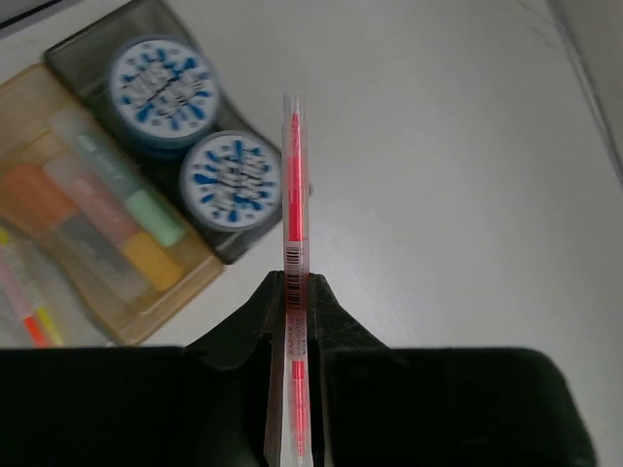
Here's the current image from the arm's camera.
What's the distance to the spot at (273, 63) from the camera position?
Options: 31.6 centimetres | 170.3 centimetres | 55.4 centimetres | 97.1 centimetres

31.6 centimetres

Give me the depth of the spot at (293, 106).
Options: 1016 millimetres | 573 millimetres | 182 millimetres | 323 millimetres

323 millimetres

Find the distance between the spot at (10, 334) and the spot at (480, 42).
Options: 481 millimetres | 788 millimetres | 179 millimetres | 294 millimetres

481 millimetres

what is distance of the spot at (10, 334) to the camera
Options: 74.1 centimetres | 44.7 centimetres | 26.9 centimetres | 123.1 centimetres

26.9 centimetres

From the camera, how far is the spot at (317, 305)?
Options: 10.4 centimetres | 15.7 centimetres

10.4 centimetres

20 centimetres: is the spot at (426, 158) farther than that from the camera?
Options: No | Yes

Yes

